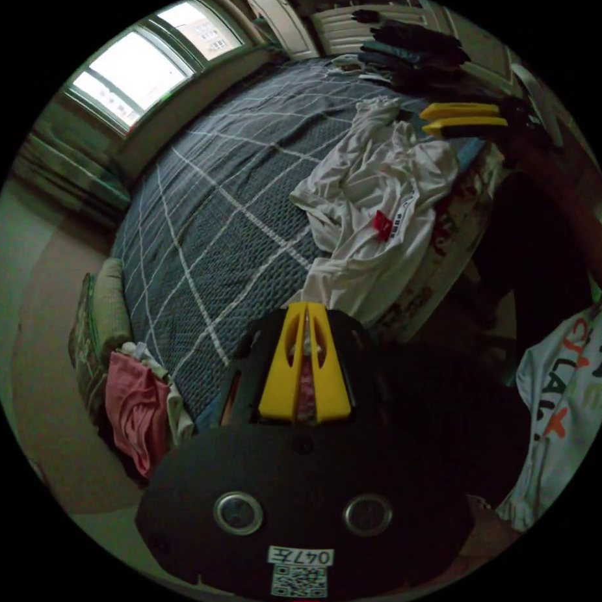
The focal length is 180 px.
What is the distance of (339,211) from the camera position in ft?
0.901

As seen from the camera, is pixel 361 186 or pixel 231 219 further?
pixel 231 219

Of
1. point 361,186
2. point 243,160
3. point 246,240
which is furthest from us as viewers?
point 243,160

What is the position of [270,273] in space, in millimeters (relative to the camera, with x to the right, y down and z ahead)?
(-52, -47, 307)

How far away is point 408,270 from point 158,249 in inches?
29.68

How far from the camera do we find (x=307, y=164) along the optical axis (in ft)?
1.217

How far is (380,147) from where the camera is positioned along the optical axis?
0.294 m

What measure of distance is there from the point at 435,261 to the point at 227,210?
1.538ft

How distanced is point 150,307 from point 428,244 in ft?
2.381

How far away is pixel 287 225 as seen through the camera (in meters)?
0.337

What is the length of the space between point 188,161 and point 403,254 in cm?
111.2

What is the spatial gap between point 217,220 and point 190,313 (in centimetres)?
24.4

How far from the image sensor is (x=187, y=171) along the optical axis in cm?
64.1

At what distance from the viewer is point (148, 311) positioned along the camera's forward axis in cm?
46.9

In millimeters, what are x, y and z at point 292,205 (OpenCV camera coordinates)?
(-18, -192, 343)

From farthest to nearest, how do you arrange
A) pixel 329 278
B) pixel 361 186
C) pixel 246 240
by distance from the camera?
pixel 246 240, pixel 361 186, pixel 329 278

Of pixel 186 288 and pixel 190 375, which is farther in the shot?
pixel 186 288

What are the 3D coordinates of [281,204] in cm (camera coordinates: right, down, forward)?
(-4.2, -20.3, 35.6)

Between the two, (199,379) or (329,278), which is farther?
(199,379)

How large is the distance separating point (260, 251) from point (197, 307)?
0.617 feet

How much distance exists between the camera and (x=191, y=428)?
29.4cm

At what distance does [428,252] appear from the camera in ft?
0.787

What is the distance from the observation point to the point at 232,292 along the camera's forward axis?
1.119 ft
